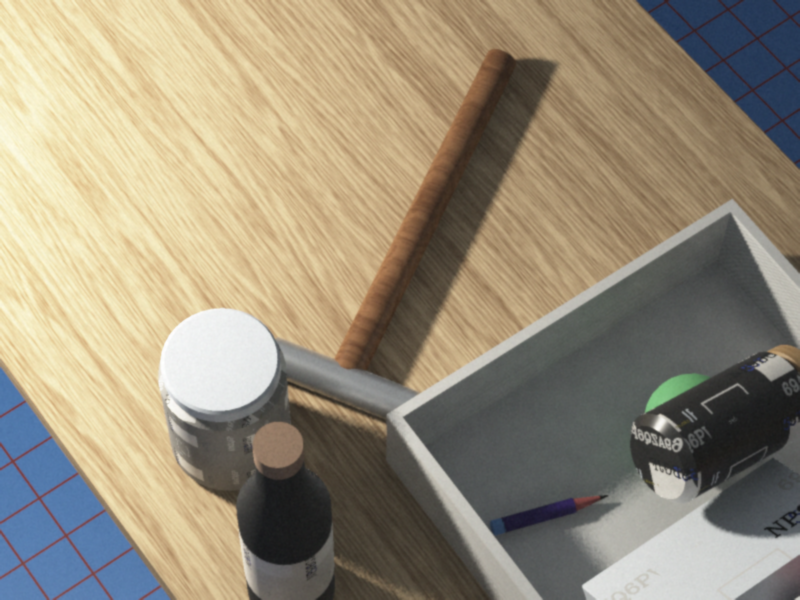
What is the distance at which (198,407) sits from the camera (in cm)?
142.6

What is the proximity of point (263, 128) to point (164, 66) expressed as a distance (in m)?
0.097

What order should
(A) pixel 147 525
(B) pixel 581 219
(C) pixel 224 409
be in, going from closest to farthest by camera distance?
(C) pixel 224 409 < (A) pixel 147 525 < (B) pixel 581 219

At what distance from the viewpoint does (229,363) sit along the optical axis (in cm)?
144.1

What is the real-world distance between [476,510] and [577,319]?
15.1cm

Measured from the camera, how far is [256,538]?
4.466ft

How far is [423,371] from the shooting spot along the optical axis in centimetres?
157.8

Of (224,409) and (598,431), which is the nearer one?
(224,409)

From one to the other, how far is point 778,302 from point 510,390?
0.202m

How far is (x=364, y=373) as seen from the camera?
154.9 cm

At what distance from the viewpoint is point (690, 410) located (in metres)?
1.415

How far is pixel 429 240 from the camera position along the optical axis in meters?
1.613

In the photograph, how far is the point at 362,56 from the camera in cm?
170.9

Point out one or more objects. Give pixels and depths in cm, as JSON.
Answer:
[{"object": "hammer", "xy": [401, 261], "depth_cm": 159.2}, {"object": "jar", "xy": [221, 394], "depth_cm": 143.0}]

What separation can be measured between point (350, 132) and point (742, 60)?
3.490ft

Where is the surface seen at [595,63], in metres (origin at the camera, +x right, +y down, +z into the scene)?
(0.152, -0.184, 1.708)

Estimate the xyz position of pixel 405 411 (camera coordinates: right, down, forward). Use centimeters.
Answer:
(0.4, 7.5, 147.9)

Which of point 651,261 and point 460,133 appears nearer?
point 651,261
